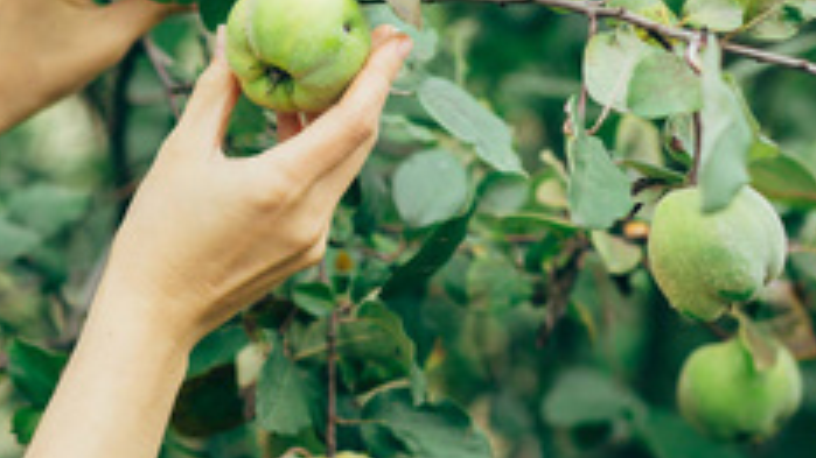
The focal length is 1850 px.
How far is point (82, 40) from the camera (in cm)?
109.9
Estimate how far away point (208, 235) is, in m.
0.887
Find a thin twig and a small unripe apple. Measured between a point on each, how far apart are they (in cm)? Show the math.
Thin twig: at (677, 33), depth: about 86.9 cm
Small unripe apple: at (295, 43), depth: about 87.5 cm
Difference across the image: about 18.0 cm
Depth difference = 87.5 - 86.9 = 0.6 cm
Total distance = sqrt(difference across the image^2 + depth difference^2) = sqrt(18.0^2 + 0.6^2) = 18.0 cm
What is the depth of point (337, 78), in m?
0.904
